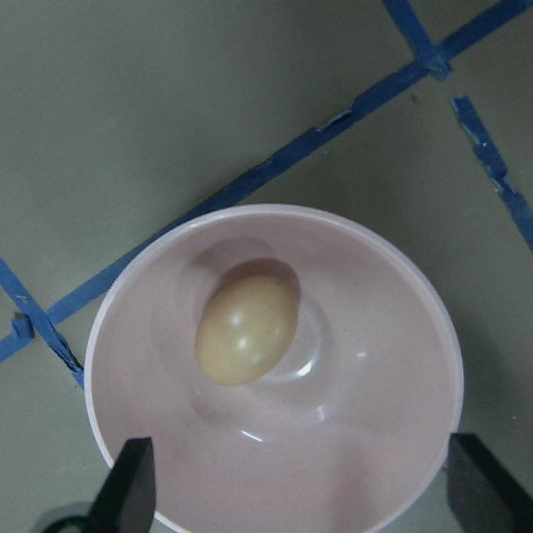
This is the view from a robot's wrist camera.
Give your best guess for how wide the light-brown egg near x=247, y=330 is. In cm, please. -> Approximately 4.5 centimetres.
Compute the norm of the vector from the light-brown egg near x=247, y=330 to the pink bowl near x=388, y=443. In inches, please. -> Approximately 3.2 inches.
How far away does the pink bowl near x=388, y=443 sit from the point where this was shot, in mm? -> Approximately 232 millimetres.
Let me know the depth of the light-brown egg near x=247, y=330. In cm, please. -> Approximately 23.2 centimetres.
